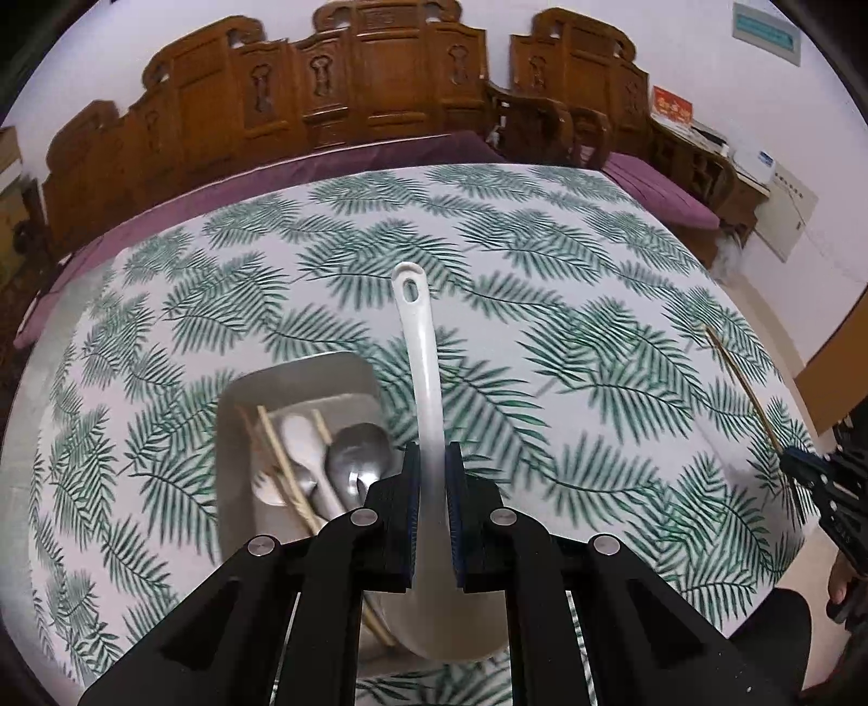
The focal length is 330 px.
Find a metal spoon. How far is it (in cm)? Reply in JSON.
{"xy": [356, 454], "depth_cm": 23.3}
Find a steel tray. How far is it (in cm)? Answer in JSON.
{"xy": [233, 434], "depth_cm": 21.6}
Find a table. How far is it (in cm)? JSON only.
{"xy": [543, 227], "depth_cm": 43.2}
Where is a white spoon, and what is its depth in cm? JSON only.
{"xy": [299, 434], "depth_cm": 23.1}
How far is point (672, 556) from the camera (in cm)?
18.8
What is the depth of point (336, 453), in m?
0.23
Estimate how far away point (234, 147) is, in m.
0.85
